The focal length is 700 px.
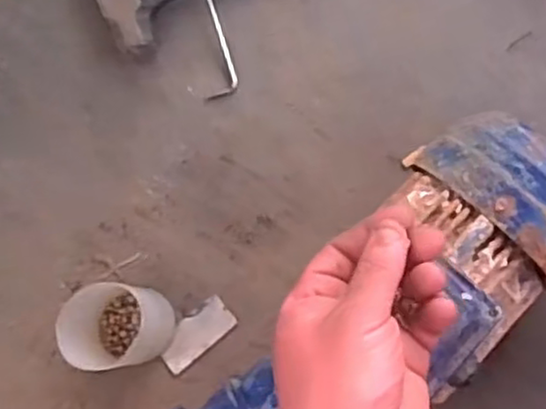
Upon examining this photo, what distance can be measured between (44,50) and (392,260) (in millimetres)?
582

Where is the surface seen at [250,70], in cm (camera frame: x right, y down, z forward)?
(-2.3, -15.0, 78.9)

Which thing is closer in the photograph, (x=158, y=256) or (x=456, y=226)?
(x=456, y=226)

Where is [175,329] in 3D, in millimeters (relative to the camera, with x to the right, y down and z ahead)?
(-95, 126, 752)

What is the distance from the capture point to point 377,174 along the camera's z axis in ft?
2.525

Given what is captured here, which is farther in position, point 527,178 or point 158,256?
point 158,256

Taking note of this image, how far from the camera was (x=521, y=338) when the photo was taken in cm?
69.9

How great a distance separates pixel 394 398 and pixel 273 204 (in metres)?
0.440

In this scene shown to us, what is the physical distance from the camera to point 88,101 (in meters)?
0.798

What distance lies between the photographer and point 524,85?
74.6 cm

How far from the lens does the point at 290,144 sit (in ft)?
2.557

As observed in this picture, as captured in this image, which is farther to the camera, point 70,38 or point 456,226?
point 70,38

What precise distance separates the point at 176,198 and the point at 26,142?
0.171 metres

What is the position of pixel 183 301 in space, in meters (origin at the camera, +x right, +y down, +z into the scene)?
(-0.089, 0.098, 0.758)

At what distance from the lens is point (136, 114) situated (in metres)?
0.795

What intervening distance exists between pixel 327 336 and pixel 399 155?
443 mm

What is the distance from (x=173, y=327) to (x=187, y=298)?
32 millimetres

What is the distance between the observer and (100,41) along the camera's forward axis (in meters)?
0.805

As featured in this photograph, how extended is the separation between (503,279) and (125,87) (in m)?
0.464

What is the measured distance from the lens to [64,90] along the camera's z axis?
2.634 feet

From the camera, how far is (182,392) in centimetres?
74.9
